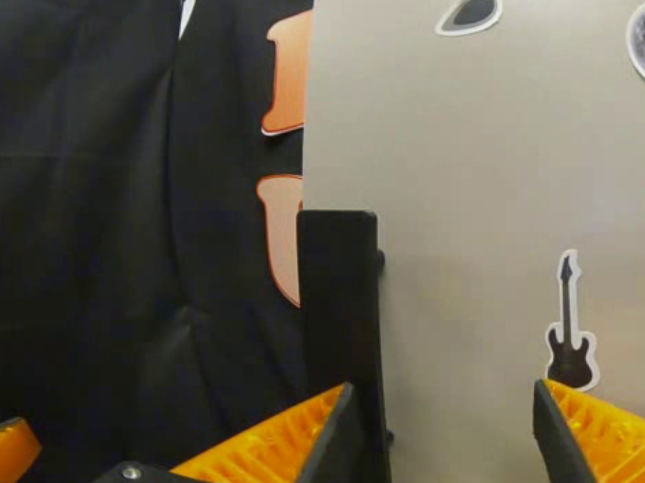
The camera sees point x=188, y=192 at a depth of 81.2 cm.
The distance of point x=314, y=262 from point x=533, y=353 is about 10.7 cm.
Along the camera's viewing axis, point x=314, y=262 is 17.2 cm out.
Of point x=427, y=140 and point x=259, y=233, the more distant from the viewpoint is point x=259, y=233.
